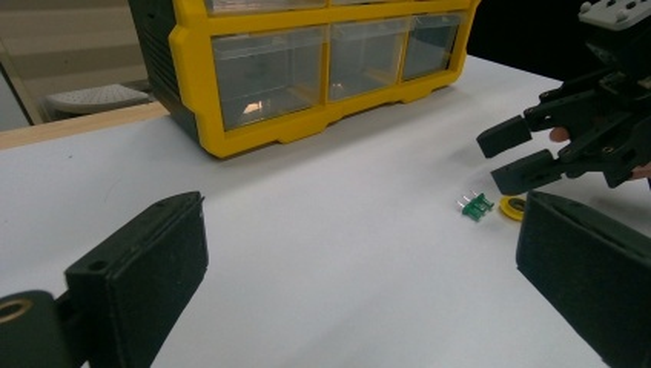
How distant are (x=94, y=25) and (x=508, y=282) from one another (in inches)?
51.89

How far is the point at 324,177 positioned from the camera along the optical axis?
29.5 centimetres

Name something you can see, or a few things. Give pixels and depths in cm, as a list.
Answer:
- pins (476, 206): 26.3 cm

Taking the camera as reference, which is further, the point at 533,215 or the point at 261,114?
the point at 261,114

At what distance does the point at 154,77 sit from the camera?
340 millimetres

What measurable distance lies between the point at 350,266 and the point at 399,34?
0.29 metres

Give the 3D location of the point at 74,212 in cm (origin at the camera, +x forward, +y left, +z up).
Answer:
(24.4, 18.6, -2.1)

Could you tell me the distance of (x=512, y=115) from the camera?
423 millimetres

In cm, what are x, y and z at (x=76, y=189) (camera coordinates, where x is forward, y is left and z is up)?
(26.5, 20.1, -0.4)

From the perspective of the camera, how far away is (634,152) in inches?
8.31

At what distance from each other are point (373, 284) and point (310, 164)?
13.9 cm

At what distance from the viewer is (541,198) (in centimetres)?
8.0

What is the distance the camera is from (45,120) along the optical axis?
1.10 m

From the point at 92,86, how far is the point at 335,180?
1211 millimetres

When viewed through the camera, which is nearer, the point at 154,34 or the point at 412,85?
the point at 154,34

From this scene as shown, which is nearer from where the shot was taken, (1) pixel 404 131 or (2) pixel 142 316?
(2) pixel 142 316

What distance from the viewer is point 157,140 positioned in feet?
1.09

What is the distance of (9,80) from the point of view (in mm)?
1006
